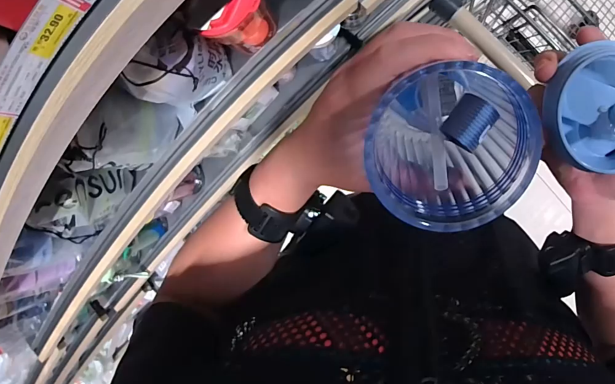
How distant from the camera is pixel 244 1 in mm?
345

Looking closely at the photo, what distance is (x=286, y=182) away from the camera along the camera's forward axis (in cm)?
28.4

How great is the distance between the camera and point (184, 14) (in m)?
0.35

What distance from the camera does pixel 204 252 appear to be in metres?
0.34

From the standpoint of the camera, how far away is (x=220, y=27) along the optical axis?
0.35 meters

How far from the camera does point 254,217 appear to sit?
30.3 cm

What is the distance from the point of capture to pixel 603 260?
0.843 ft

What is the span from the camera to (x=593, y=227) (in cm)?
25.6
